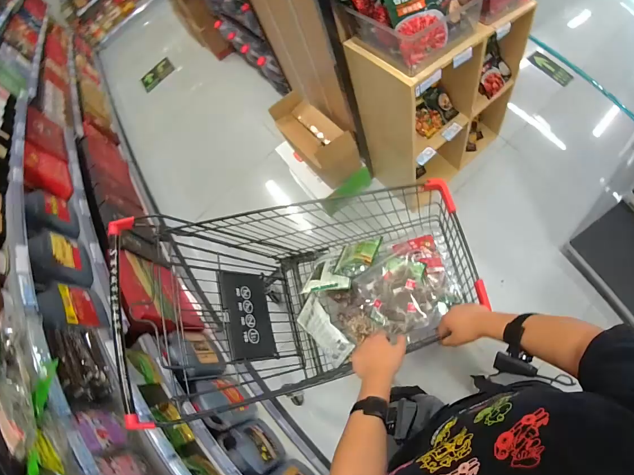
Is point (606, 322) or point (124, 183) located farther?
point (124, 183)

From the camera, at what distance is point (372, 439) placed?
420mm

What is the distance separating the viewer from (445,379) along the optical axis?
1290mm

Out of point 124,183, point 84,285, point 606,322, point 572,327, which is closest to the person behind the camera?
point 572,327

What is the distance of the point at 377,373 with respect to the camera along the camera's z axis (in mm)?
547

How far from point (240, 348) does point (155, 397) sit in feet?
1.285

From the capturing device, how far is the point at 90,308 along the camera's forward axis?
875mm

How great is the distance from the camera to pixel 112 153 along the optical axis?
1742 millimetres

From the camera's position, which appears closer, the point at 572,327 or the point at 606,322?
the point at 572,327

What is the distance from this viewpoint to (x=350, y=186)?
141.7 cm

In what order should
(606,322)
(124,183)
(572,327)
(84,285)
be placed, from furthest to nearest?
1. (124,183)
2. (606,322)
3. (84,285)
4. (572,327)

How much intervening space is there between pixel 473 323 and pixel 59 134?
76.44 inches

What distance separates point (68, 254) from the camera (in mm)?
935

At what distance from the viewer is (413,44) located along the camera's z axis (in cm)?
66.0

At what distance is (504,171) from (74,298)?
5.660 feet

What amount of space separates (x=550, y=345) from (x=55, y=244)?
1.293 metres

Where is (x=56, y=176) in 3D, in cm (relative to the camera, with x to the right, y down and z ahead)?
(-110.7, -24.5, 113.5)

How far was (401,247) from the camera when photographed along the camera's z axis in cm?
86.0

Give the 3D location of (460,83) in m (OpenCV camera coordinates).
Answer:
(0.463, -0.516, 1.001)

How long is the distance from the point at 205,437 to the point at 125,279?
0.604 meters

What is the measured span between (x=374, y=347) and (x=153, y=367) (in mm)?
760

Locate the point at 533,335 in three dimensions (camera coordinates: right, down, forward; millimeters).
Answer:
(300, 141, 405)
